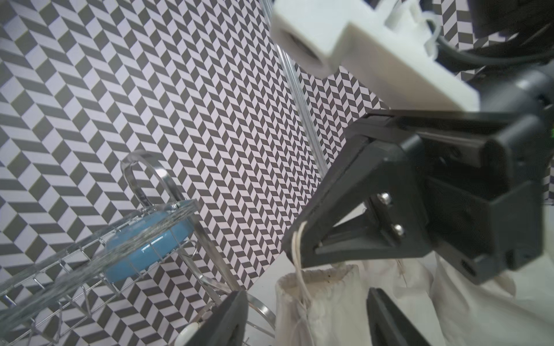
Compute the depth of point <133, 120> in camera coordinates.
=> about 41.1 cm
Range to point <263, 192>?
=> about 63.0 cm
What distance is there between point <133, 120> and point <242, 16>?
=> about 42.9 cm
